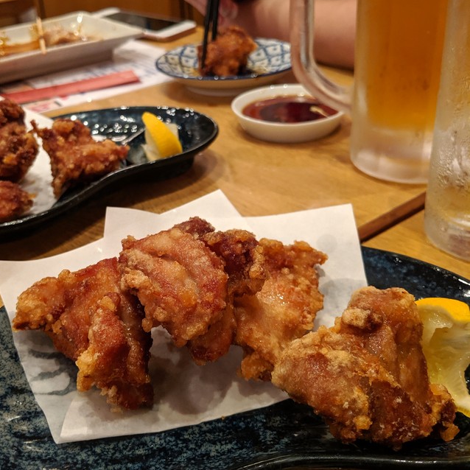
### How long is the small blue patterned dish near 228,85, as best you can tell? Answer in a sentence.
The longest measurement of the small blue patterned dish near 228,85 is around 116 millimetres.

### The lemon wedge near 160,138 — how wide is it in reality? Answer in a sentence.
The breadth of the lemon wedge near 160,138 is about 26 millimetres.

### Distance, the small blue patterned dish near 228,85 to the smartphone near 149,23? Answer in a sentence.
The direct distance between the small blue patterned dish near 228,85 and the smartphone near 149,23 works out to 291 millimetres.

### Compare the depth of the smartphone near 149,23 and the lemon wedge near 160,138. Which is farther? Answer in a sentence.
Of the two, the smartphone near 149,23 and the lemon wedge near 160,138, the farther is the smartphone.

